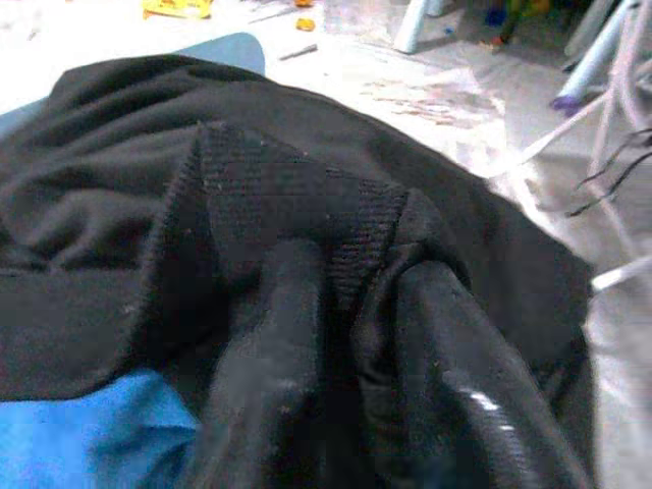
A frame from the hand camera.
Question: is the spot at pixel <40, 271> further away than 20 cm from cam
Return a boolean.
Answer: False

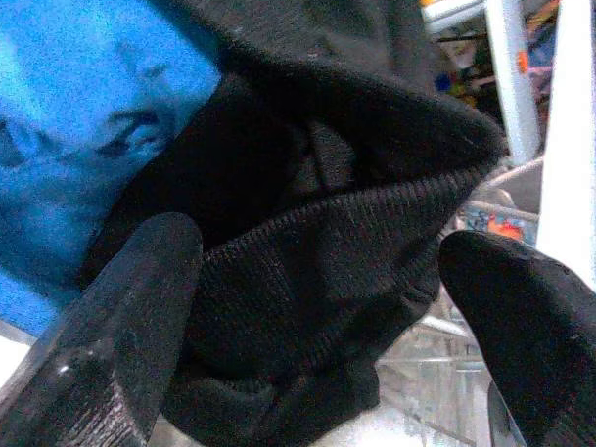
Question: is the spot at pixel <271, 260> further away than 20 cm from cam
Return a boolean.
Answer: False

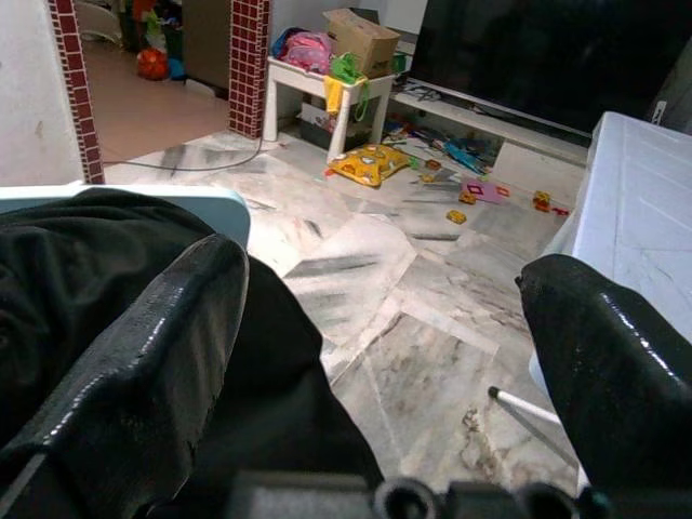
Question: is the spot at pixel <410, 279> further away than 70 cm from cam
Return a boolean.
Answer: True

